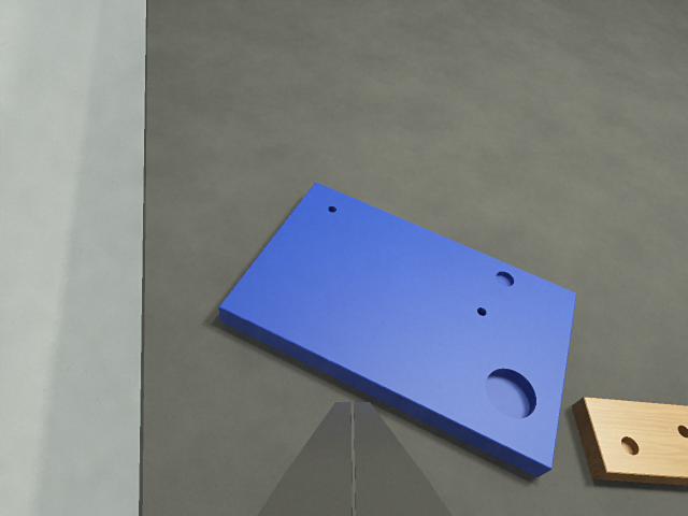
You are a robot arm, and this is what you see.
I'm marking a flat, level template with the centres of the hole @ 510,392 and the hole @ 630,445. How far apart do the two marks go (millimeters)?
68
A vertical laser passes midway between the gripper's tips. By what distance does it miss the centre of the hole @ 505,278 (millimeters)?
179
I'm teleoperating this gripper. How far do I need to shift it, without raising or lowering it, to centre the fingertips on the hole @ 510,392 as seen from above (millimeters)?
118
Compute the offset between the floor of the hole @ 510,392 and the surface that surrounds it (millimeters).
9
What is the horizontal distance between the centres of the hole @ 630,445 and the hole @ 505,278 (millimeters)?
116
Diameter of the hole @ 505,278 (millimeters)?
12
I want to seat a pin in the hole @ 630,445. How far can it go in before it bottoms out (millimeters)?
6
